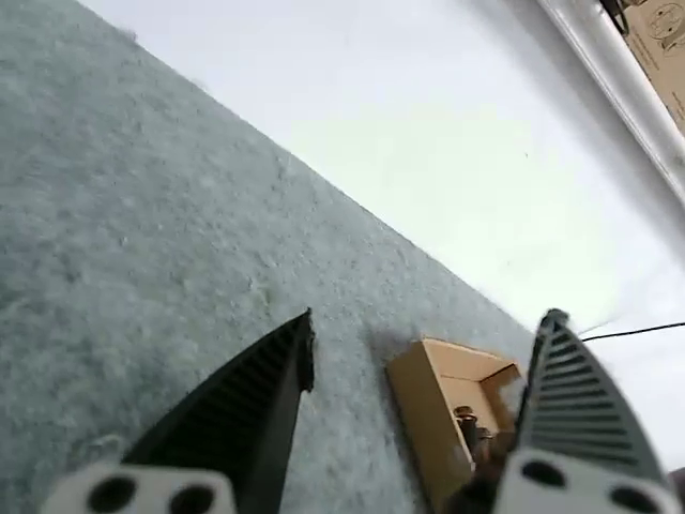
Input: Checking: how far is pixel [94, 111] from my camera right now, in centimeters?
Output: 30.5 centimeters.
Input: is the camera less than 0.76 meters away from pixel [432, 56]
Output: Yes.
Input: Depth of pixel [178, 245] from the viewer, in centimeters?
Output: 28.6 centimeters.
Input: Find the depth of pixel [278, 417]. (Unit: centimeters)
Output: 9.9 centimeters.
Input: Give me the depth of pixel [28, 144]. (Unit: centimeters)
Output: 25.3 centimeters.
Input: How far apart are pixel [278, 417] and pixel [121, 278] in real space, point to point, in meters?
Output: 0.177 meters.
